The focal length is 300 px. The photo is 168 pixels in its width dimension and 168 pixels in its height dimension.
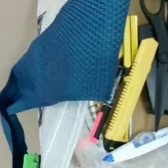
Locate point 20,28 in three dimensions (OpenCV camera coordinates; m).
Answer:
(-0.082, -0.073, 0.375)

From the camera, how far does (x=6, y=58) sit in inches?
14.67

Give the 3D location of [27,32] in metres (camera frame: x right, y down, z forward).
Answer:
(-0.073, -0.068, 0.376)

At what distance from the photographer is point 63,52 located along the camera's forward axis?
0.105 metres

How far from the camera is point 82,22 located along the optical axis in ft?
0.321

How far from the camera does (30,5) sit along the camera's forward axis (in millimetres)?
376

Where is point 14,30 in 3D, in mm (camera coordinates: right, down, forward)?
(-90, -70, 374)

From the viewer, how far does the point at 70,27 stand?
101 millimetres

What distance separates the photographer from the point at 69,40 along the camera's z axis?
4.02 inches

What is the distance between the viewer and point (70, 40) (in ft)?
0.333

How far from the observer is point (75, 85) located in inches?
3.96

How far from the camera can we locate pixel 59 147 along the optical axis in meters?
0.111
